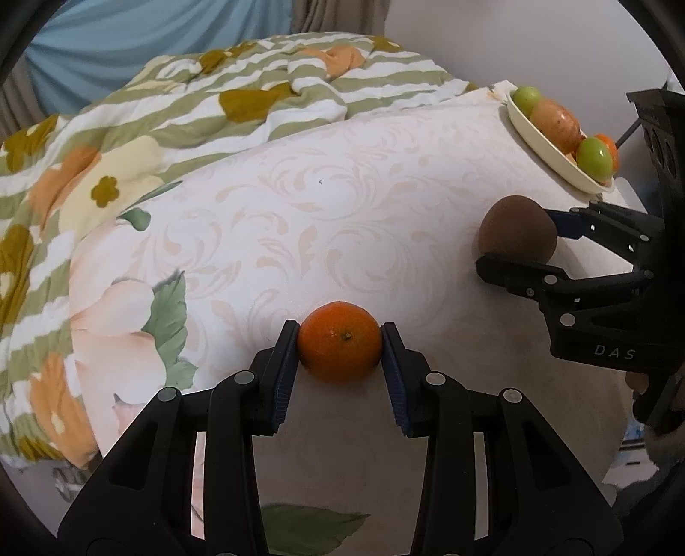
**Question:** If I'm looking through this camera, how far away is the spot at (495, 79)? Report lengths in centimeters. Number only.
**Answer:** 68.1

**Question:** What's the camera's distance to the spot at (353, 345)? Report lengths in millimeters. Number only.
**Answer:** 97

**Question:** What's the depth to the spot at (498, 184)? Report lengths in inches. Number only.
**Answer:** 7.6

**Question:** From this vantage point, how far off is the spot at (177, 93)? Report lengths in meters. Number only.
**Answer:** 0.485

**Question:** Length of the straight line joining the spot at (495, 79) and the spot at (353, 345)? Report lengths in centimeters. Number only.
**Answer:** 108.2

